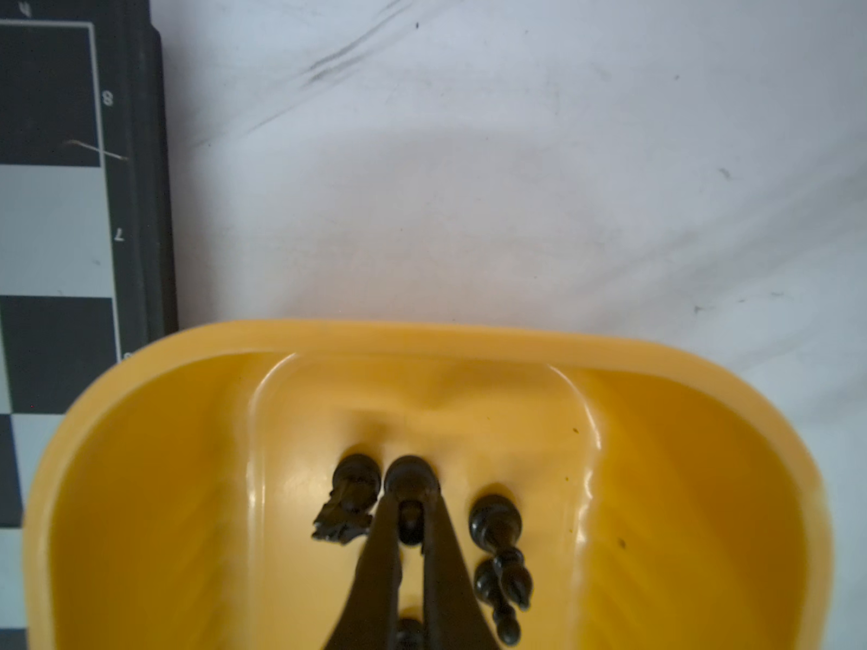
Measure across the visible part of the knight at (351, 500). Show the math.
Physical size: about 2.9 cm
Edge pixels: (334, 542), (369, 456)
Apparent size = sqrt((369 - 334)^2 + (542 - 456)^2) = 93 px
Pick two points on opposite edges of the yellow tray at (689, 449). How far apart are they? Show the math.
Physical size: about 15.2 cm
Edge pixels: (32, 485), (823, 485)
Apparent size = 823 - 32 = 791 px
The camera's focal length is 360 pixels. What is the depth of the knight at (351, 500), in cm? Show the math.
Depth = focal length * physical size / apparent size = 360 * 2.9 / 93 = 11.2 cm
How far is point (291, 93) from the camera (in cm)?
12.2
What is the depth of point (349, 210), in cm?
12.7
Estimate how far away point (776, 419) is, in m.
0.068
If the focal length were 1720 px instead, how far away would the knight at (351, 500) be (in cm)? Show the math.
Depth = focal length * physical size / apparent size = 1720 * 2.9 / 93 = 53.6 cm
